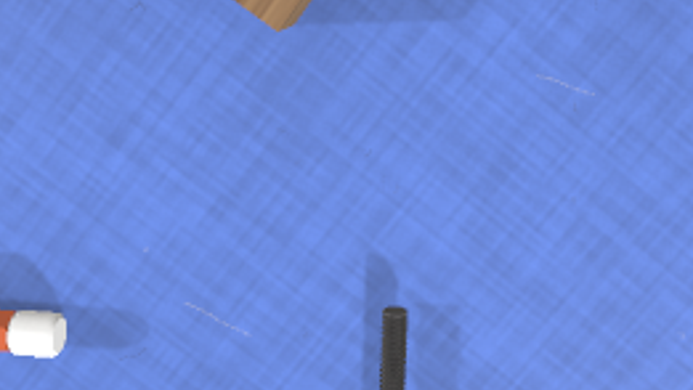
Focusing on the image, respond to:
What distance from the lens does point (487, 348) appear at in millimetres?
243

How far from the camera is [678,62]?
221mm

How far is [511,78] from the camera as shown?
227mm

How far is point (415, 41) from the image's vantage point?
0.23m

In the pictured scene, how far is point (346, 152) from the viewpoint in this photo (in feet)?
0.78
